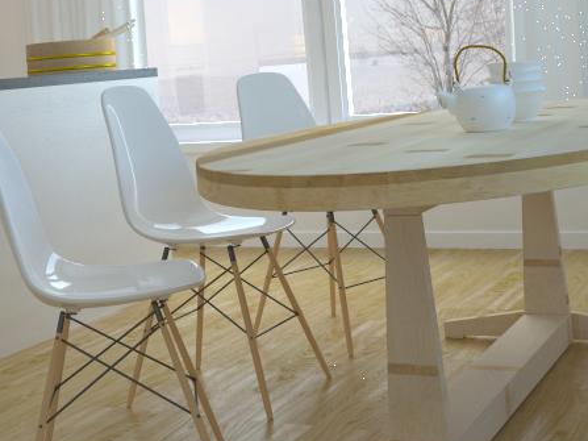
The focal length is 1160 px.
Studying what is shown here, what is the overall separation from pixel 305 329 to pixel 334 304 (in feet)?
2.77

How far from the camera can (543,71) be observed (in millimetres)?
5204

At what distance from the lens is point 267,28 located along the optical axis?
19.5 feet

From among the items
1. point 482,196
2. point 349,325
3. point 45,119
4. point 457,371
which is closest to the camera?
point 482,196

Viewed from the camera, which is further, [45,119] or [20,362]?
[45,119]

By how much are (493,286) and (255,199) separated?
2630 millimetres

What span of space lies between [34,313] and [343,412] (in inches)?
57.0

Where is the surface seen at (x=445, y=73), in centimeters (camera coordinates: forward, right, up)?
(559, 72, 70)

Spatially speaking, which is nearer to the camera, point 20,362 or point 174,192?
point 174,192

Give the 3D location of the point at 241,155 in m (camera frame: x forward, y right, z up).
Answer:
(2.67, -0.12, 0.15)

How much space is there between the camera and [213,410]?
3289mm

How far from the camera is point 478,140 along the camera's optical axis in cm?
263

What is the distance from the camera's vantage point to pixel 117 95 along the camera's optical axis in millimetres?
3412

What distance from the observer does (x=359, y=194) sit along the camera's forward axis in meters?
2.11

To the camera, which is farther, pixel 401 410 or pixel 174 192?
pixel 174 192

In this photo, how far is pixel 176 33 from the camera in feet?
20.2

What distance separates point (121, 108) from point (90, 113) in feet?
3.64

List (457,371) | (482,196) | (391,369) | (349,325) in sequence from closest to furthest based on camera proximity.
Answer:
(482,196) → (391,369) → (457,371) → (349,325)

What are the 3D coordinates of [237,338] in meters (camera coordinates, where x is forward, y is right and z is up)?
(4.09, -0.20, -0.40)

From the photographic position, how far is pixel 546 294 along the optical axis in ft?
12.2

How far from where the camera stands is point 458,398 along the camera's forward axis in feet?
9.64

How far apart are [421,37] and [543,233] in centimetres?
212

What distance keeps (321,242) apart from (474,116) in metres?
3.08
